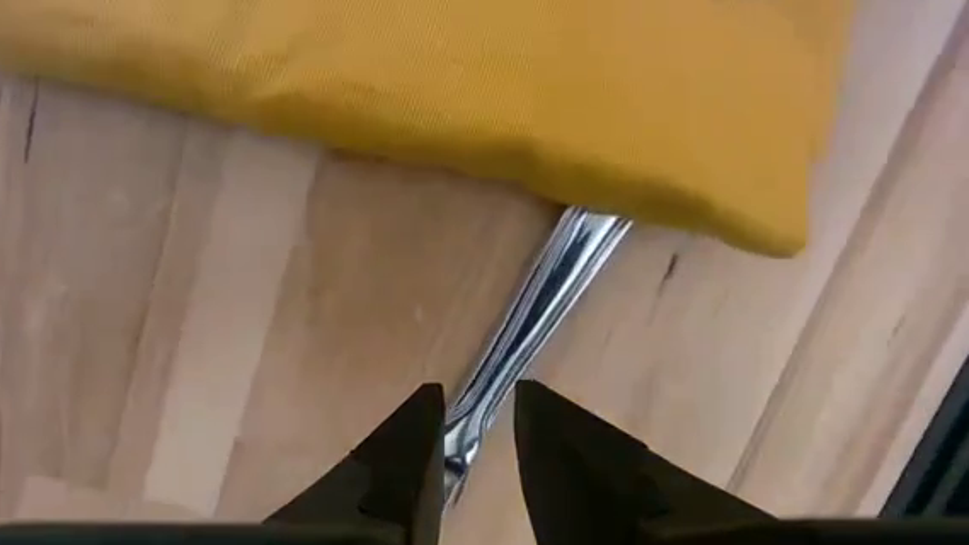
Which side of the fingers is the silver handle at pixel (535, 322) on, and how far over? Give it in mm. Answer in JSON. Positive means right. Answer: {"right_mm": 17}
What is the forward (approach-axis) distance from the jaw tips to the silver handle at pixel (535, 322)? Give it in mm. Answer in JSON. Answer: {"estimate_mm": 33}
Measure how far the silver handle at pixel (535, 322) sits above or below the gripper's centerline in the wrist view. Give it in mm. Answer in JSON. Positive means down. Answer: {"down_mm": -5}
